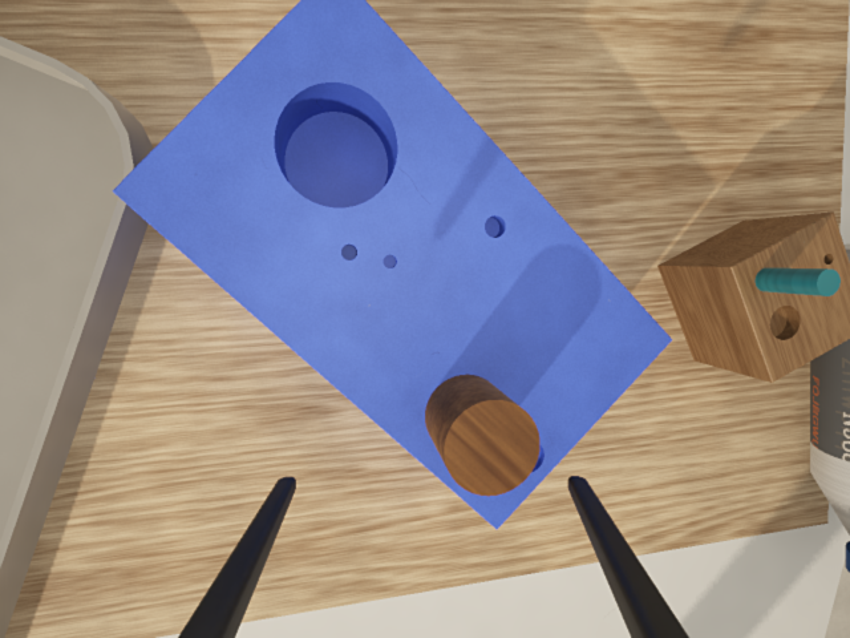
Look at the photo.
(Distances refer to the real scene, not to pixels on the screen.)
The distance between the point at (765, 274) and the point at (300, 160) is 222 millimeters.
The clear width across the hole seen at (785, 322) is 17 millimeters.
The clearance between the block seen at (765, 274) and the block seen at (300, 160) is 42 millimeters.
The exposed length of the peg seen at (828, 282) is 32 millimeters.
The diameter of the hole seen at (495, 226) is 9 millimeters.
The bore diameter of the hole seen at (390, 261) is 6 millimeters.
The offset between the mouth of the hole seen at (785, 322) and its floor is 8 millimeters.
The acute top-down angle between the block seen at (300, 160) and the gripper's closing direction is 45°.
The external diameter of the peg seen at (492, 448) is 36 millimeters.
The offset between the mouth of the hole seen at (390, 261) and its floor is 4 millimeters.
